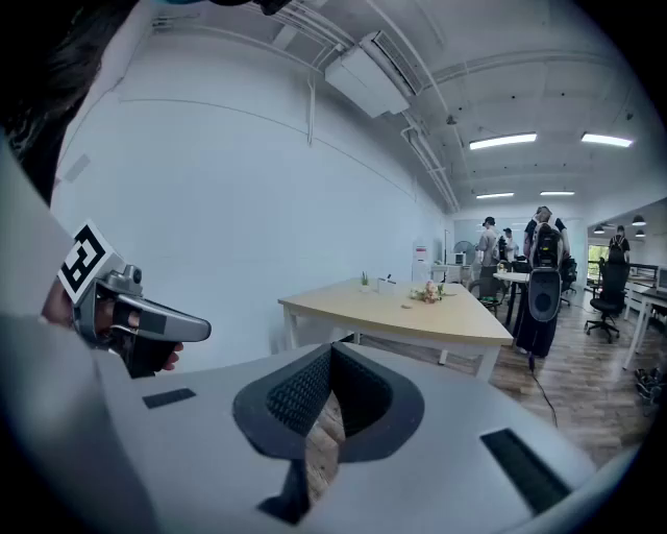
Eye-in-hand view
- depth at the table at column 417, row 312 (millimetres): 608
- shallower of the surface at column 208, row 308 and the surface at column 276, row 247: surface at column 208, row 308
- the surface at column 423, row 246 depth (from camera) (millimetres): 2833
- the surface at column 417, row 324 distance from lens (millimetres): 491
